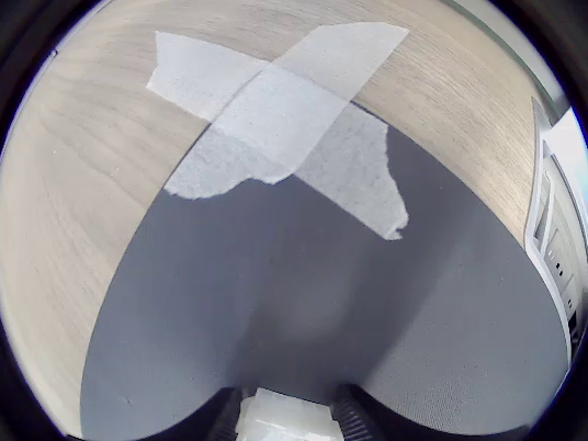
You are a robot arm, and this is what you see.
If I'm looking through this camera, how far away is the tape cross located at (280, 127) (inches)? 3.5 in.
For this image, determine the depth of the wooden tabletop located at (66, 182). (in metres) 0.086 m.
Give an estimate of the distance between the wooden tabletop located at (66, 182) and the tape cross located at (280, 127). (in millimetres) 91 mm.
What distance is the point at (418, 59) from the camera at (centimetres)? 9.5 cm.
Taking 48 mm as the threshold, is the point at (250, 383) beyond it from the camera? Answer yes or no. Yes.
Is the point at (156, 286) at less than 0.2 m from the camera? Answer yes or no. Yes.
